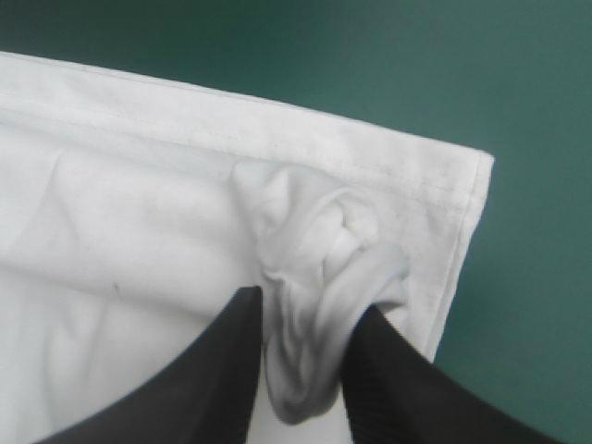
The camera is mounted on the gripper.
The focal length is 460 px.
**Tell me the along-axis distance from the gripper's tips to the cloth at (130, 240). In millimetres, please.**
58 mm.

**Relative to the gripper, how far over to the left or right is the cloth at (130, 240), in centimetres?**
6.5 cm to the left.

